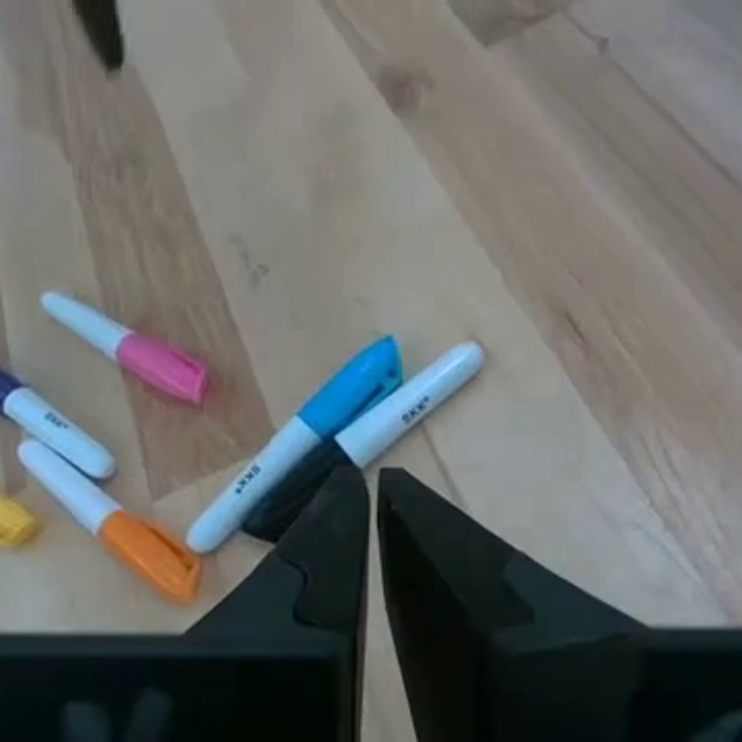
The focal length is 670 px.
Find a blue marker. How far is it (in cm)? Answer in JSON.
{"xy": [369, 378], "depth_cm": 20.4}
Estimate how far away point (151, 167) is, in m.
0.286
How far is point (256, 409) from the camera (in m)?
0.222
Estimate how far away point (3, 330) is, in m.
0.271
